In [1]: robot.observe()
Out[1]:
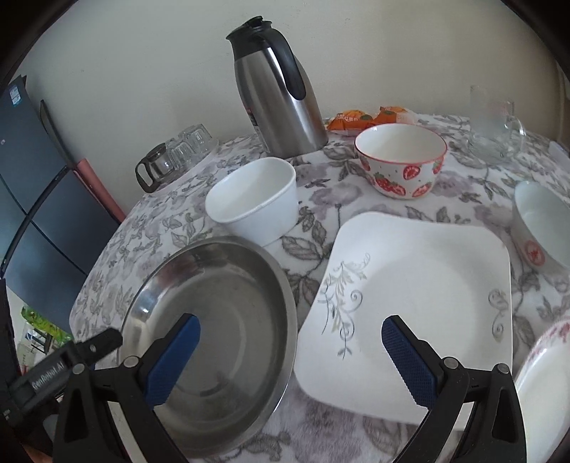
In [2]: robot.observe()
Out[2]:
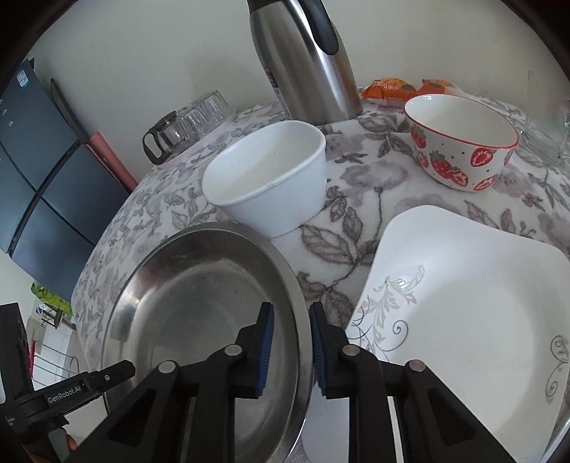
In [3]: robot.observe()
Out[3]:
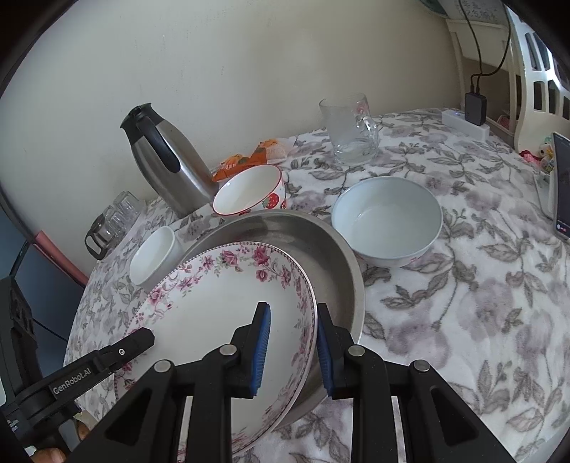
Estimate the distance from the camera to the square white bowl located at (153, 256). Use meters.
0.352
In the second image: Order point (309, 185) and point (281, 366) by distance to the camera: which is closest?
point (281, 366)
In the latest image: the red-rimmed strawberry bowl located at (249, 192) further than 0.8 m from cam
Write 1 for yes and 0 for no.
0
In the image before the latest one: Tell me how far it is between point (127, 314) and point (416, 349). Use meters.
0.269
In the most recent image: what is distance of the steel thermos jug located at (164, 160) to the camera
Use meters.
0.311
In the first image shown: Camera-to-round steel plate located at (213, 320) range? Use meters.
0.214
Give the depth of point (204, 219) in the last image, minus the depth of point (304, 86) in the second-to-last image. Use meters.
0.161
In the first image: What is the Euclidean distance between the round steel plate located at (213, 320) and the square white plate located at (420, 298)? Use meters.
0.200
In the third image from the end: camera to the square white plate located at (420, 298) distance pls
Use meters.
0.154
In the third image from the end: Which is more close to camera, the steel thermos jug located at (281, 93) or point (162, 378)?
point (162, 378)
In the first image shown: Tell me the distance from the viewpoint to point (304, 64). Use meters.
0.382
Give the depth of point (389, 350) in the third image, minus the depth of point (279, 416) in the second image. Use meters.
0.060
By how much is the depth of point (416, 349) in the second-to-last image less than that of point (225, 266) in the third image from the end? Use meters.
0.149
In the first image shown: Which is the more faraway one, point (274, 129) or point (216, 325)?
point (274, 129)
